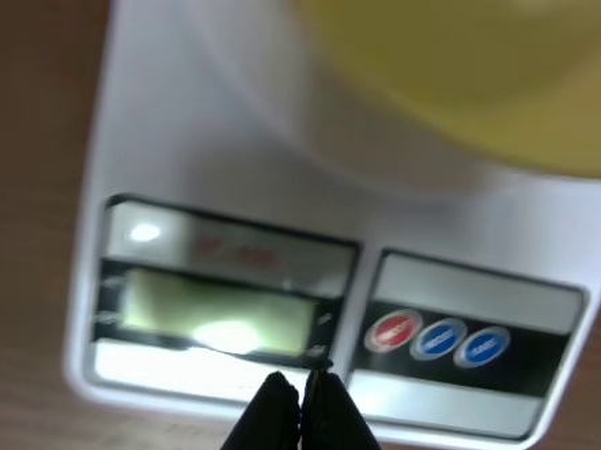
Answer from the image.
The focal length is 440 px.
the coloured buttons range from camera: 0.130 metres
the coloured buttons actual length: 0.016 metres
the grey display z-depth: 0.122 metres
